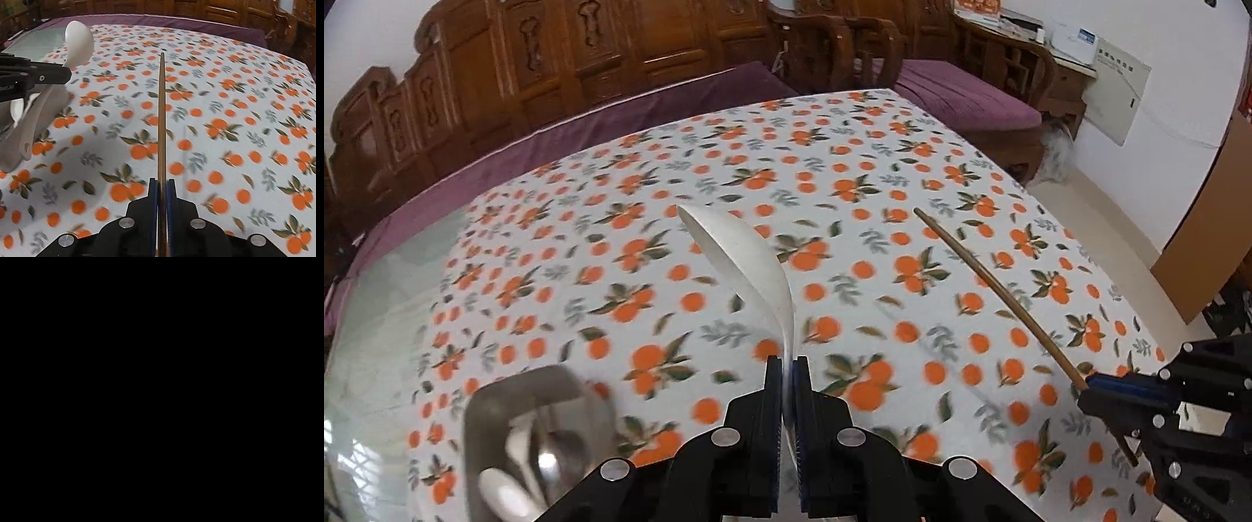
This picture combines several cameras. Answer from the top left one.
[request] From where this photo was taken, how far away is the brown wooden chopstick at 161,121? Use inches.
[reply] 6.0 in
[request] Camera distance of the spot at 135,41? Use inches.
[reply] 21.9 in
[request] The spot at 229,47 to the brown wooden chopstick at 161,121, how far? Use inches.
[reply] 19.8 in
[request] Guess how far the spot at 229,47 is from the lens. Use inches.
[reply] 21.0 in
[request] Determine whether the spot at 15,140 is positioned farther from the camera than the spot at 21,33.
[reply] No
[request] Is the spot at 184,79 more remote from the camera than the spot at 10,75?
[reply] Yes
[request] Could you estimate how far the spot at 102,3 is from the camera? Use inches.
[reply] 50.9 in
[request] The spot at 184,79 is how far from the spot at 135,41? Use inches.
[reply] 10.2 in
